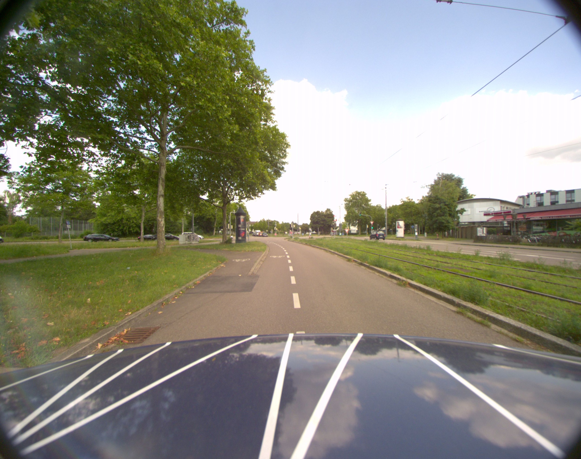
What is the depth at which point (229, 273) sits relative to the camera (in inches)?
323

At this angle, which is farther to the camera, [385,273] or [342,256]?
[342,256]

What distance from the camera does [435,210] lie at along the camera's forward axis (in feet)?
119

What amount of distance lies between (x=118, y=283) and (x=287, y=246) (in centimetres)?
1681

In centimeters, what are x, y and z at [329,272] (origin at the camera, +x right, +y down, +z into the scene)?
(151, 163, 818)

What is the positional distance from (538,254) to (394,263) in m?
13.3

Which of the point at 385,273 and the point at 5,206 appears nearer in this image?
the point at 385,273

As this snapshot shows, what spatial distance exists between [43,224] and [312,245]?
91657 millimetres

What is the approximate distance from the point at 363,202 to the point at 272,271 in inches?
3015

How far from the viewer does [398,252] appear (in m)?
15.7

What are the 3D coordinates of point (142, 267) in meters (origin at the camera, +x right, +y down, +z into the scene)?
(-5.78, 1.38, 7.93)

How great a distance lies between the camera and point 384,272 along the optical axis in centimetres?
737

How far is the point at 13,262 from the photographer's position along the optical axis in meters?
11.4

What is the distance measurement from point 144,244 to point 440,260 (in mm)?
32343

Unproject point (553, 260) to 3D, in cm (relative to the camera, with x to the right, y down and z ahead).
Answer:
(1479, 160, 1152)

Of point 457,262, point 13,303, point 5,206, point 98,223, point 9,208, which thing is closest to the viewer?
point 13,303

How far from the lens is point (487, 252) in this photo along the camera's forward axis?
15404mm

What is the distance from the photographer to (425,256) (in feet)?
42.1

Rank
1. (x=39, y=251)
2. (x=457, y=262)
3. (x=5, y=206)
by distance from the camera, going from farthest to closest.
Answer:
(x=5, y=206) > (x=39, y=251) > (x=457, y=262)

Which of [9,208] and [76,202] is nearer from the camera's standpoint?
[76,202]

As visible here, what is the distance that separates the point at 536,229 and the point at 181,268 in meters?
36.8

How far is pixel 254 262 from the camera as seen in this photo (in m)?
9.86

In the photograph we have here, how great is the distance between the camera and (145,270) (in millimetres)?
7585
